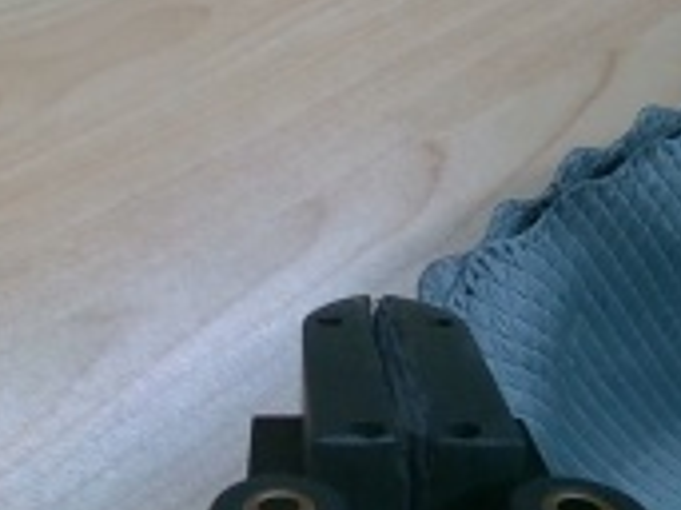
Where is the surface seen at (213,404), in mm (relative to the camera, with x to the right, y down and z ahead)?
(-22, 26, 147)

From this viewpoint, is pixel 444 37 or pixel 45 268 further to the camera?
pixel 444 37

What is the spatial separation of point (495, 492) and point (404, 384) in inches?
0.62

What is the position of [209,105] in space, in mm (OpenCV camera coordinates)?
(-28, -32, 186)

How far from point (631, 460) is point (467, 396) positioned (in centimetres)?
7.4

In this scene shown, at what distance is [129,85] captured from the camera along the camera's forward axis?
0.602 ft

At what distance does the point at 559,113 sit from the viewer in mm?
211

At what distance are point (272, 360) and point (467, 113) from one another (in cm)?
8.2

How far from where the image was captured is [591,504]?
0.072 metres

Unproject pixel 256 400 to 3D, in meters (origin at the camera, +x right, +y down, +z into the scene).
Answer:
(-0.015, 0.025, 0.149)

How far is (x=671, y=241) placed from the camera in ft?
0.411

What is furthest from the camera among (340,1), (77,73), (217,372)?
(340,1)

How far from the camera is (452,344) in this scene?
0.311ft

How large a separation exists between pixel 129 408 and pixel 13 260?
0.036 metres

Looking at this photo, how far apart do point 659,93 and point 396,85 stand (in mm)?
70

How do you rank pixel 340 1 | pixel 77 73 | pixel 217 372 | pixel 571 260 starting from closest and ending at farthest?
pixel 571 260
pixel 217 372
pixel 77 73
pixel 340 1

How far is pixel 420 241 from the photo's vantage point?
0.179 meters

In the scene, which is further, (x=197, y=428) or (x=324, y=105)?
(x=324, y=105)

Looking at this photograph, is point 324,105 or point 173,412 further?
point 324,105

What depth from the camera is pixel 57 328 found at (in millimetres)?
148

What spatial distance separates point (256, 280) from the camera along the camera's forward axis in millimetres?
164

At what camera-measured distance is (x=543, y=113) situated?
0.687 feet

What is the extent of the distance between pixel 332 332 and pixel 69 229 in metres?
0.079
